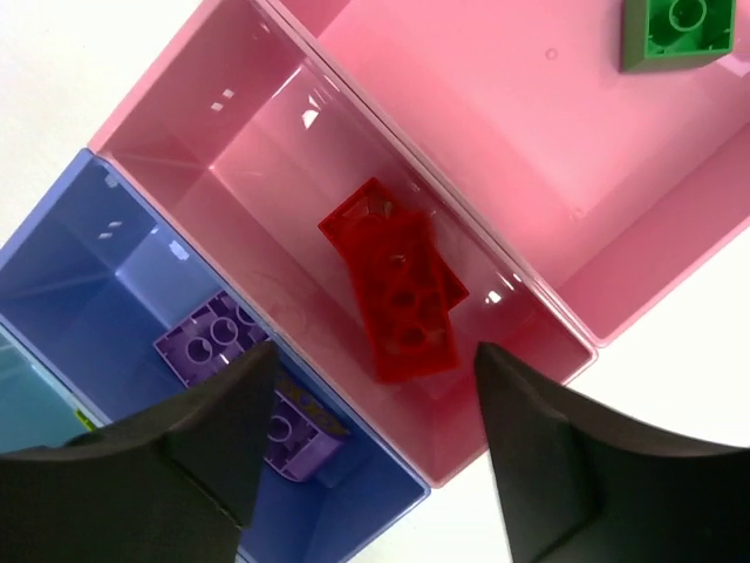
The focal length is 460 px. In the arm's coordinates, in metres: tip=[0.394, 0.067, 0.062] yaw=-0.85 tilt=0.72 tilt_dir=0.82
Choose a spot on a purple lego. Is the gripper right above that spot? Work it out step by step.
Purple lego: pixel (219, 331)
Spot straight below the gripper: (381, 334)
Error right in the image ≈ -0.077 m
Error up in the image ≈ -0.007 m
Image right, in the arm's axes = (cos(yaw), sin(yaw)) = (cos(-0.85), sin(-0.85)) = (0.660, -0.751)
Image up, in the arm's axes = (-sin(yaw), cos(yaw)) = (0.751, 0.660)
Move = error right × image right + error up × image up = -0.077 × (0.660, -0.751) + (-0.007) × (0.751, 0.660) = (-0.056, 0.053) m
Target = tip + move = (0.394, 0.067) + (-0.056, 0.053) = (0.338, 0.120) m
Distance to move = √((-0.056)² + 0.053²) = 0.077 m
Lined up (within 0.02 m)? 0.077 ≥ 0.02, so no
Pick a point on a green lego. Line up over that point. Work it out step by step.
Green lego: pixel (668, 34)
Spot straight below the gripper: (381, 334)
Error right in the image ≈ 0.112 m
Error up in the image ≈ 0.114 m
Image right, in the arm's axes = (cos(yaw), sin(yaw)) = (cos(-0.85), sin(-0.85)) = (0.660, -0.751)
Image up, in the arm's axes = (-sin(yaw), cos(yaw)) = (0.751, 0.660)
Move = error right × image right + error up × image up = 0.112 × (0.660, -0.751) + 0.114 × (0.751, 0.660) = (0.160, -0.009) m
Target = tip + move = (0.394, 0.067) + (0.160, -0.009) = (0.554, 0.058) m
Distance to move = √(0.160² + (-0.009)²) = 0.160 m
Lined up before moving (within 0.02 m)? 0.160 ≥ 0.02, so no
